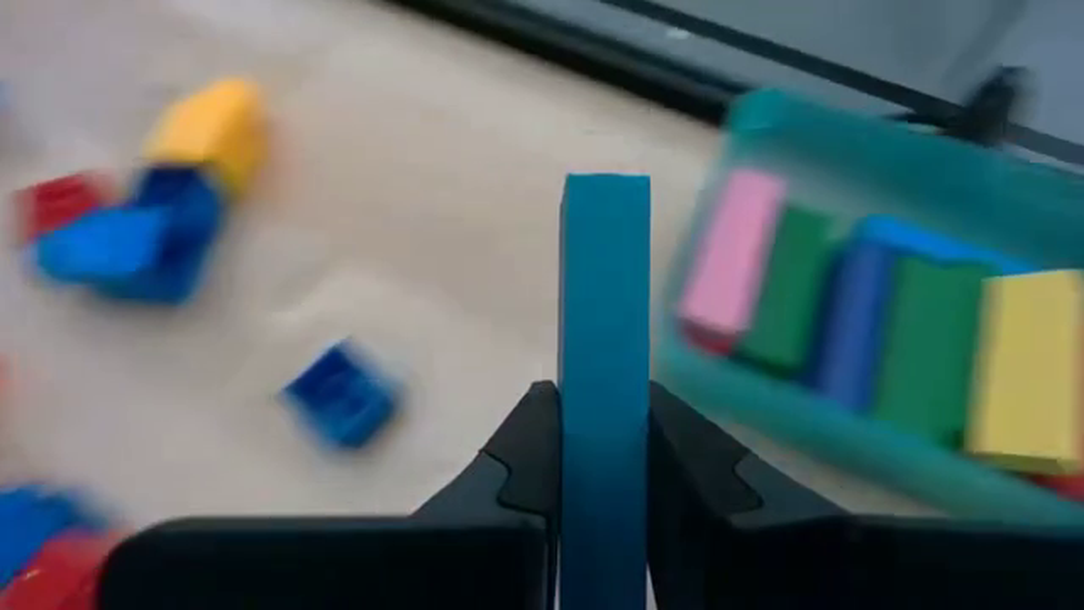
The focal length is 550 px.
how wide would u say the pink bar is 2.5 centimetres.
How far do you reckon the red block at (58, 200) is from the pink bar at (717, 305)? 30.3 centimetres.
